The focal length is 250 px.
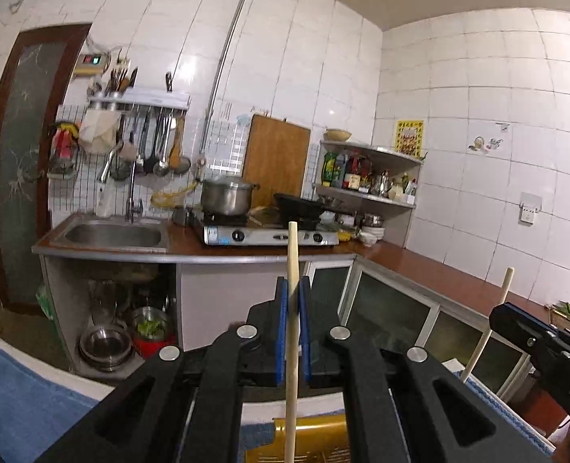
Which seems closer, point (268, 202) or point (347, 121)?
point (268, 202)

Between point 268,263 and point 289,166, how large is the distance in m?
0.753

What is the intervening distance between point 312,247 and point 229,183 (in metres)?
0.515

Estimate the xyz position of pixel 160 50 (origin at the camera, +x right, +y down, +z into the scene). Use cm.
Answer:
(-72.1, -101.6, 100.0)

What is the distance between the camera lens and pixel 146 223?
112.1 centimetres

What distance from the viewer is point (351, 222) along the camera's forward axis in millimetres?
1758

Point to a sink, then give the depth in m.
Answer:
(112, 234), 0.883 m

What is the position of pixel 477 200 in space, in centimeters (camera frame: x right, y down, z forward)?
(116.3, -17.7, 116.5)

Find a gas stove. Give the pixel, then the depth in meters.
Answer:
(268, 232), 1.098 meters

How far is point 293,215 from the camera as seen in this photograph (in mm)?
1315

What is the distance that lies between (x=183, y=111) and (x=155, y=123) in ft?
0.559

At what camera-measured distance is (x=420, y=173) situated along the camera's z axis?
1.529 meters

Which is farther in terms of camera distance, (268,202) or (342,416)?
(268,202)

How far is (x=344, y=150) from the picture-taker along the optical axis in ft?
5.391

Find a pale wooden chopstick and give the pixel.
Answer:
(291, 349)

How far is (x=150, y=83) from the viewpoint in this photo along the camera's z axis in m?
1.048

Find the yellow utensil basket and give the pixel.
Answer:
(317, 454)

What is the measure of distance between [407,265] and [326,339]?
1337 millimetres

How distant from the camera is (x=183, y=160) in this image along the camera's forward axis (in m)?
1.223

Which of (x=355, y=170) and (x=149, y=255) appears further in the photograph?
(x=355, y=170)

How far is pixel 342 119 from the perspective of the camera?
1.731m
